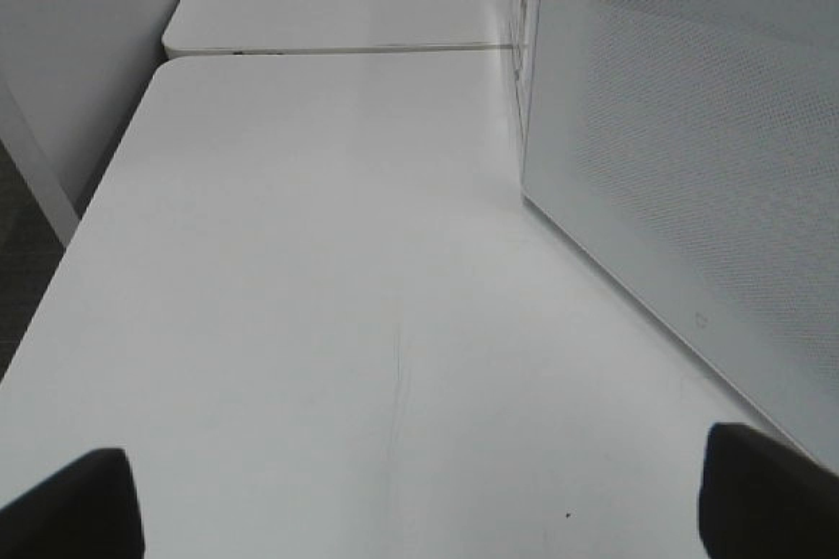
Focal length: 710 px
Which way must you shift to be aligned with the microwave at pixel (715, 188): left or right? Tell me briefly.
My answer: right.

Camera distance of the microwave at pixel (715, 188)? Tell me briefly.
367 mm or so.

